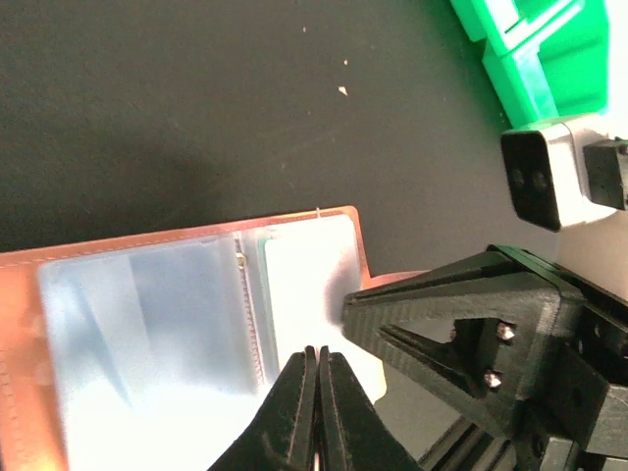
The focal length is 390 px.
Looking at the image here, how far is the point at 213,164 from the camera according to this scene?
151mm

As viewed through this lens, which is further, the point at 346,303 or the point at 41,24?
the point at 346,303

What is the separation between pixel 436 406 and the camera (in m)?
0.253

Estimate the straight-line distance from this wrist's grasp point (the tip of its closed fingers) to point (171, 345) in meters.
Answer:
0.057

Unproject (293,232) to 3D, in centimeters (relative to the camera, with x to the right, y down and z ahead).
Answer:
(-0.9, -0.3, 16.9)

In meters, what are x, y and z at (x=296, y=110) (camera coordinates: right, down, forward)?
(-0.009, -0.062, 0.185)

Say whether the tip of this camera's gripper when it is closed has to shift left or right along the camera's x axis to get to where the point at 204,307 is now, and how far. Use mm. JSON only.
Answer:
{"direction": "left", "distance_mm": 39}

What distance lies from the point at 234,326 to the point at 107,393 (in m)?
0.045

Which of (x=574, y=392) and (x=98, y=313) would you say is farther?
(x=574, y=392)

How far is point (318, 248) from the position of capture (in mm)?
176

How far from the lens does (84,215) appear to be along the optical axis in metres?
0.119

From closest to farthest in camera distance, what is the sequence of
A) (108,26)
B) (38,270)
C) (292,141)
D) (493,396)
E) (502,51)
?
(38,270) < (108,26) < (493,396) < (292,141) < (502,51)

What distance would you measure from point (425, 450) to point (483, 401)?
110 millimetres

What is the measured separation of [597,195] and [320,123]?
0.402 ft

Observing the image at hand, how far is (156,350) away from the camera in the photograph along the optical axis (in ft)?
0.405

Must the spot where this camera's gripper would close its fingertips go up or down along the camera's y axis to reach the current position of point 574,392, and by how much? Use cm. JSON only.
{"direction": "down", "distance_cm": 2.1}

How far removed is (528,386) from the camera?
0.146m

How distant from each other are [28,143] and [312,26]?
144mm

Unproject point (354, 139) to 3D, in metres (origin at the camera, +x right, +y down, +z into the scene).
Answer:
(0.022, -0.055, 0.214)

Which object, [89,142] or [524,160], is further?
[524,160]

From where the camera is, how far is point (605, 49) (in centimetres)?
39.8

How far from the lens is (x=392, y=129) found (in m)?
0.241

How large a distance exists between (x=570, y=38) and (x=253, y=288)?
0.485m

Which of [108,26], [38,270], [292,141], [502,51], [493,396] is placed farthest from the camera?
[502,51]

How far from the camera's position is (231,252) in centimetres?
14.6

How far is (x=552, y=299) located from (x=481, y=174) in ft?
0.715

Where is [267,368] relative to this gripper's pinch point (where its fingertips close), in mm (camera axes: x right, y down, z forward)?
(-19, 18, 56)
